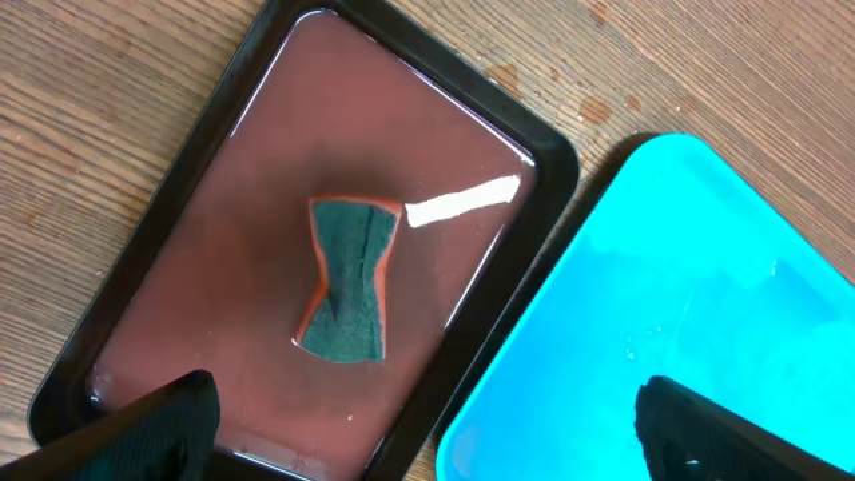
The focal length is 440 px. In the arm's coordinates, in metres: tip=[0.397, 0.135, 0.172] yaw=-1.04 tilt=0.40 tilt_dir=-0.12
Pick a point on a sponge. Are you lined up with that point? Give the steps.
Sponge: at (350, 279)
Spot straight below the gripper: (359, 266)
Gap right in the picture ≈ -0.005 m
Gap up in the picture ≈ -0.007 m
Picture right, in the arm's axes = (cos(yaw), sin(yaw)) = (cos(-1.04), sin(-1.04)) = (0.506, -0.862)
Picture up, in the arm's axes = (-sin(yaw), cos(yaw)) = (0.862, 0.506)
Move = gap right × picture right + gap up × picture up = -0.005 × (0.506, -0.862) + (-0.007) × (0.862, 0.506) = (-0.009, 0.001) m
Target = tip + move = (0.397, 0.135) + (-0.009, 0.001) = (0.388, 0.136) m
Distance to move = √((-0.009)² + 0.001²) = 0.009 m
Lined up (within 0.02 m)? 0.009 < 0.02, so yes
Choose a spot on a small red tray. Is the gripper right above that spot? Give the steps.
Small red tray: at (162, 321)
Spot straight below the gripper: (359, 266)
Gap right in the picture ≈ -0.110 m
Gap up in the picture ≈ -0.033 m
Picture right, in the arm's axes = (cos(yaw), sin(yaw)) = (cos(-1.04), sin(-1.04)) = (0.506, -0.862)
Picture up, in the arm's axes = (-sin(yaw), cos(yaw)) = (0.862, 0.506)
Move = gap right × picture right + gap up × picture up = -0.110 × (0.506, -0.862) + (-0.033) × (0.862, 0.506) = (-0.084, 0.078) m
Target = tip + move = (0.397, 0.135) + (-0.084, 0.078) = (0.313, 0.213) m
Distance to move = √((-0.084)² + 0.078²) = 0.115 m
Lined up (within 0.02 m)? 0.115 ≥ 0.02, so no
